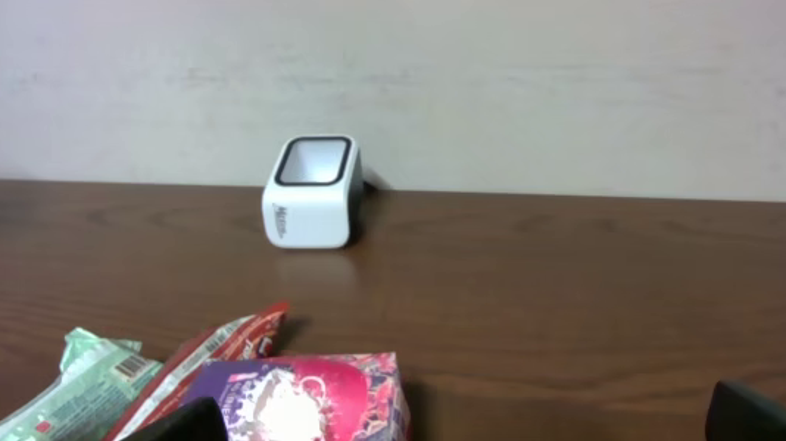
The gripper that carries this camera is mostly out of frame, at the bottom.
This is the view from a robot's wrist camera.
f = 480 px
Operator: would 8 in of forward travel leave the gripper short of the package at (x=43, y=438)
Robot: No
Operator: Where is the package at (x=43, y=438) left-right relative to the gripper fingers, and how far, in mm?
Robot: Left 223 mm
